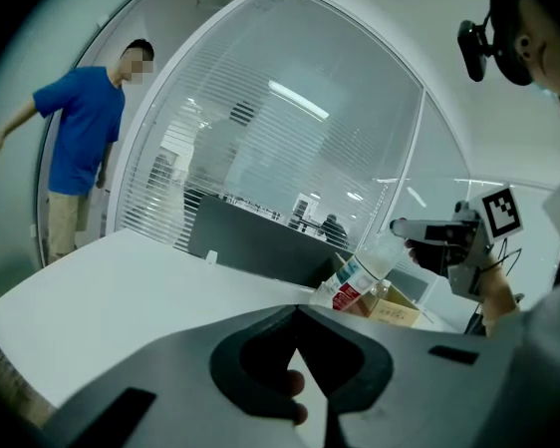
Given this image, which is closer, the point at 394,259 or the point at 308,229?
the point at 394,259

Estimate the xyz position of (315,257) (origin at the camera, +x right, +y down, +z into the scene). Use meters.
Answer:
(0.163, 0.158, 0.674)

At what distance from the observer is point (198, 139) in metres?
0.529

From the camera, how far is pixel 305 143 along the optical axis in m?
0.619

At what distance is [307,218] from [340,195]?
8.00 inches

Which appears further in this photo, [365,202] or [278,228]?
[365,202]

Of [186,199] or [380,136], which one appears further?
[380,136]

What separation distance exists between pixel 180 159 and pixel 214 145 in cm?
14.7

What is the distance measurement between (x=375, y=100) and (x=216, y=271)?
1.159 m

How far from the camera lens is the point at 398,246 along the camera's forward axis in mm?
188

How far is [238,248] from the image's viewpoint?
0.593m

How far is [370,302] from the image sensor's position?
35.9 centimetres

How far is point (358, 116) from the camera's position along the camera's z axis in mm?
613

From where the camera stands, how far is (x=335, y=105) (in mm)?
583

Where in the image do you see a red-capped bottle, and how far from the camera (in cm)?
[363,276], 20.1 cm

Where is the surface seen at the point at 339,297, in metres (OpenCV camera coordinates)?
(0.098, 0.124, 0.224)

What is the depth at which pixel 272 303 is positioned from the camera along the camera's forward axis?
496mm

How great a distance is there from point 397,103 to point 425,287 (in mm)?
1636
